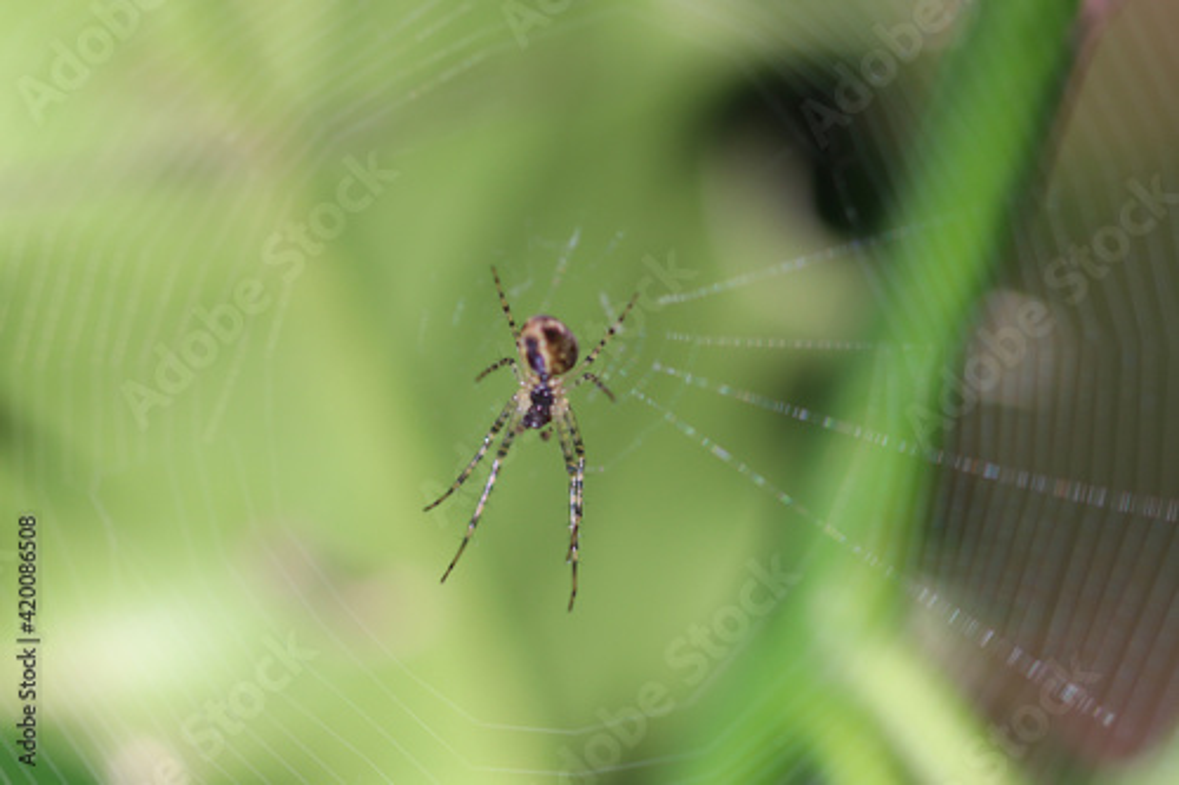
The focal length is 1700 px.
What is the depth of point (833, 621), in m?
0.057
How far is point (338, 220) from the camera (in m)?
0.072
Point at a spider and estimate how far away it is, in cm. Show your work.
Position in the image: (538, 411)
Edge pixels: (555, 319), (569, 609)
Apparent span = √((569 - 555)² + (609 - 319)²) = 290 px
Physical span ≈ 1.4 cm
Distance from the camera = focal length × physical span / apparent span = 1700 × 1.4 / 290 = 8.2 cm
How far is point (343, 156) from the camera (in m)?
0.072
